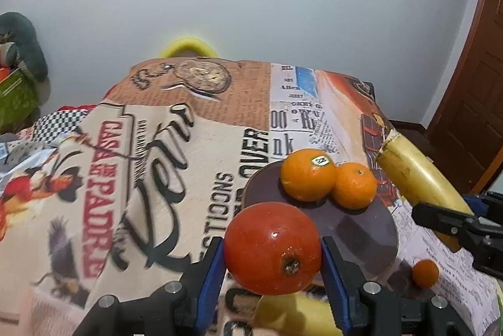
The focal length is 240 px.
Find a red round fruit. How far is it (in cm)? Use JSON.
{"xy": [272, 247], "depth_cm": 9.6}
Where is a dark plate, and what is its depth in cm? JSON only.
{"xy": [365, 238], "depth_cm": 26.5}
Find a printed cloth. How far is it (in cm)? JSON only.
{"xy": [151, 173], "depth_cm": 24.8}
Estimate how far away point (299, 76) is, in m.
0.542
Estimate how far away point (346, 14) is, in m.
1.099
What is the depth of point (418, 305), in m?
0.065
